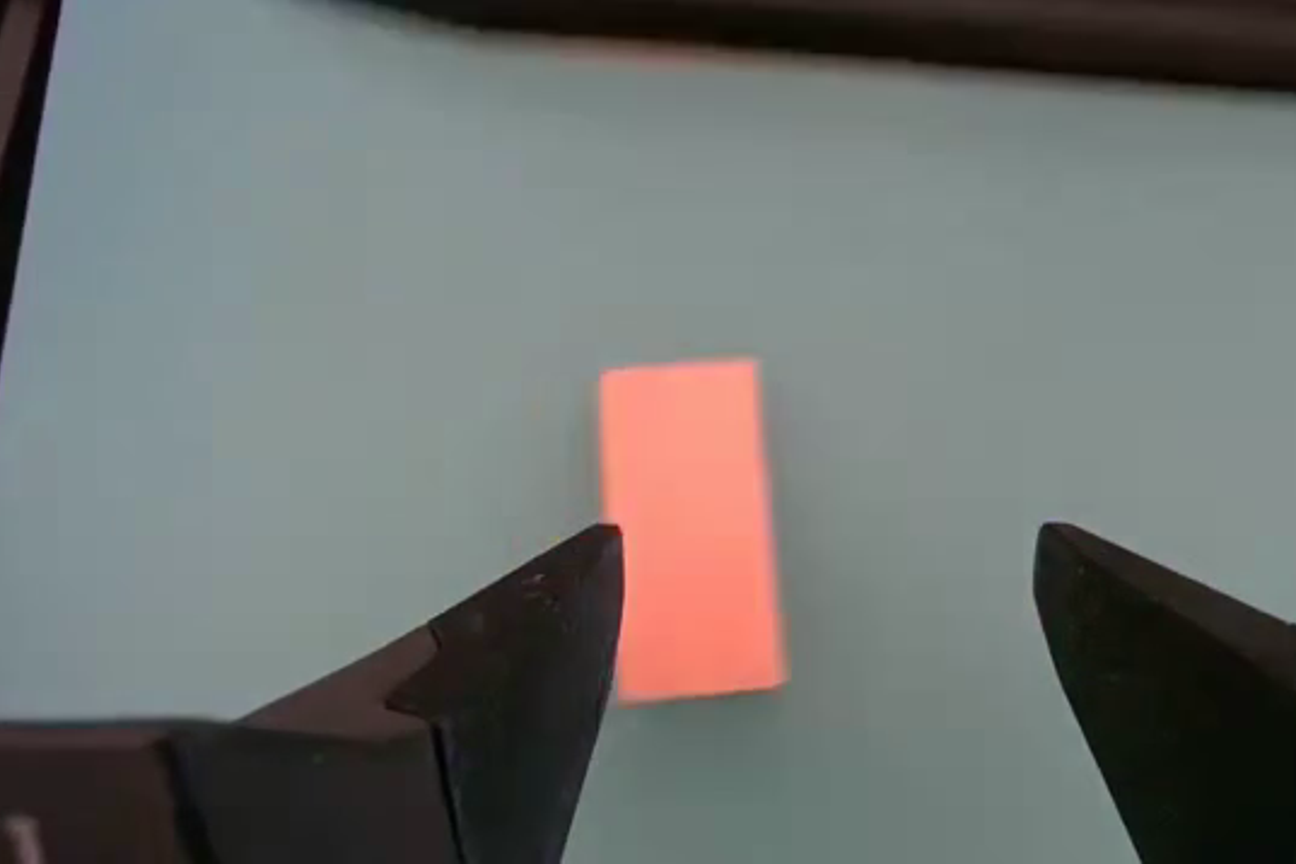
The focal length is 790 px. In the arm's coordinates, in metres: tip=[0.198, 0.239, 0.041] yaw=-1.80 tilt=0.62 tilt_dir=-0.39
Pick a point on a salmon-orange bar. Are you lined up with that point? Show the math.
Salmon-orange bar: at (689, 527)
Going straight down, the gripper lands at: (787, 593)
Gap right in the picture ≈ -0.020 m
Gap up in the picture ≈ 0.010 m
Picture right, in the arm's axes = (cos(yaw), sin(yaw)) = (cos(-1.80), sin(-1.80)) = (-0.227, -0.974)
Picture up, in the arm's axes = (-sin(yaw), cos(yaw)) = (0.974, -0.227)
Move = gap right × picture right + gap up × picture up = -0.020 × (-0.227, -0.974) + 0.010 × (0.974, -0.227) = (0.014, 0.017) m
New position = tip + move = (0.198, 0.239) + (0.014, 0.017) = (0.212, 0.256) m
Distance to move = √(0.014² + 0.017²) = 0.022 m
Lined up (within 0.02 m)? 0.022 ≥ 0.02, so no
